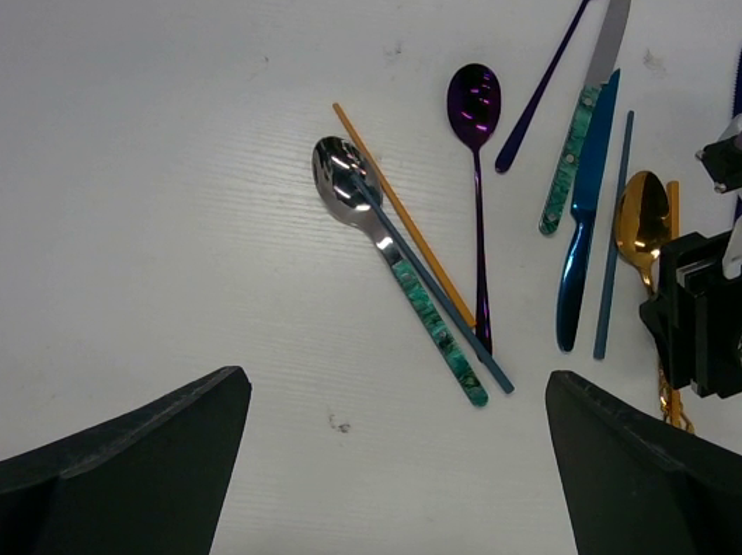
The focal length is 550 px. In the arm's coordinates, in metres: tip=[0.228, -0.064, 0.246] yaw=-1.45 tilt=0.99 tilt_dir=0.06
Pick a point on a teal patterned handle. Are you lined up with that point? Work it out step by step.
Teal patterned handle: at (401, 268)
Going straight down, the gripper lands at: (377, 377)
Error right in the picture: about 0.015 m
Error up in the picture: about 0.074 m
Picture right, in the arm's axes = (cos(yaw), sin(yaw)) = (cos(-1.45), sin(-1.45)) = (0.121, -0.993)
Picture up, in the arm's axes = (-sin(yaw), cos(yaw)) = (0.993, 0.121)
Move = error right * picture right + error up * picture up = 0.015 * (0.121, -0.993) + 0.074 * (0.993, 0.121) = (0.075, -0.006) m
Goal = tip + move = (0.228, -0.064) + (0.075, -0.006) = (0.303, -0.070) m
Length of the move = sqrt(0.075^2 + (-0.006)^2) = 0.075 m
Lined up (within 0.02 m)? 0.075 >= 0.02, so no
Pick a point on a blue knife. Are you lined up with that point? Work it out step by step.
Blue knife: at (585, 196)
Going straight down, the gripper lands at: (377, 377)
Error right in the picture: about 0.148 m
Error up in the picture: about 0.130 m
Picture right, in the arm's axes = (cos(yaw), sin(yaw)) = (cos(-1.45), sin(-1.45)) = (0.121, -0.993)
Picture up, in the arm's axes = (-sin(yaw), cos(yaw)) = (0.993, 0.121)
Move = error right * picture right + error up * picture up = 0.148 * (0.121, -0.993) + 0.130 * (0.993, 0.121) = (0.147, -0.131) m
Goal = tip + move = (0.228, -0.064) + (0.147, -0.131) = (0.375, -0.195) m
Length of the move = sqrt(0.147^2 + (-0.131)^2) = 0.197 m
Lined up (within 0.02 m)? 0.197 >= 0.02, so no
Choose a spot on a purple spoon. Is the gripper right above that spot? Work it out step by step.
Purple spoon: at (473, 93)
Going straight down, the gripper lands at: (377, 377)
Error right in the picture: about 0.062 m
Error up in the picture: about 0.194 m
Picture right, in the arm's axes = (cos(yaw), sin(yaw)) = (cos(-1.45), sin(-1.45)) = (0.121, -0.993)
Picture up, in the arm's axes = (-sin(yaw), cos(yaw)) = (0.993, 0.121)
Move = error right * picture right + error up * picture up = 0.062 * (0.121, -0.993) + 0.194 * (0.993, 0.121) = (0.200, -0.038) m
Goal = tip + move = (0.228, -0.064) + (0.200, -0.038) = (0.428, -0.102) m
Length of the move = sqrt(0.200^2 + (-0.038)^2) = 0.204 m
Lined up (within 0.02 m)? 0.204 >= 0.02, so no
